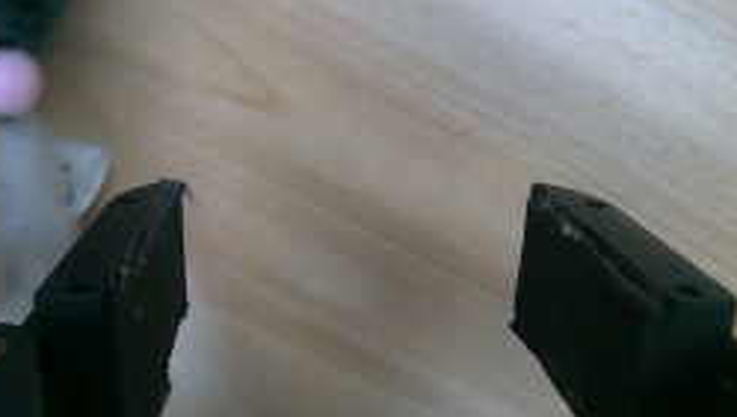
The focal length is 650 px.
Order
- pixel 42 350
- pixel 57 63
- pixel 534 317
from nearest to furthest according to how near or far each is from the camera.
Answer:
pixel 42 350 → pixel 534 317 → pixel 57 63

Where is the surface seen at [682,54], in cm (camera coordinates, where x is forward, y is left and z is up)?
(13.6, -6.2, 3.1)

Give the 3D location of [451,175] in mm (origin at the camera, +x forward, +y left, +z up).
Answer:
(133, -16, 7)

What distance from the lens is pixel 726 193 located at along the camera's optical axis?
0.139 metres

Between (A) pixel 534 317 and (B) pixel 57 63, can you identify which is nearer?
(A) pixel 534 317

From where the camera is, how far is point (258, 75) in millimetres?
127

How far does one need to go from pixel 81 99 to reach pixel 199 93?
0.024m

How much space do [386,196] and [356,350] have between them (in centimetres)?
3.2

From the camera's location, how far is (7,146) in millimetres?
95

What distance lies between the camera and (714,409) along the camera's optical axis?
75 mm

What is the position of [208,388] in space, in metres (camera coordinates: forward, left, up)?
(0.130, 0.033, -0.037)

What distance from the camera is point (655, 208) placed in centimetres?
13.7

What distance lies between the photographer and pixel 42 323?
0.211 ft

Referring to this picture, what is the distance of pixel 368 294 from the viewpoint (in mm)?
132

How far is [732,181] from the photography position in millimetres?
139

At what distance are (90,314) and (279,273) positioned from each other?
0.067 meters

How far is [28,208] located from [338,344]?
6.6 centimetres

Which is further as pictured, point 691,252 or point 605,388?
point 691,252

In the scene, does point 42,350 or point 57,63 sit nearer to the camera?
point 42,350

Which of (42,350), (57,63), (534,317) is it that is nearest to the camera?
(42,350)

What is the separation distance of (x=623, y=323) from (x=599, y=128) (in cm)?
6.7

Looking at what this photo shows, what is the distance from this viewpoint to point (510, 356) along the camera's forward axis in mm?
136

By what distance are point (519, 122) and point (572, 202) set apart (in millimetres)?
41
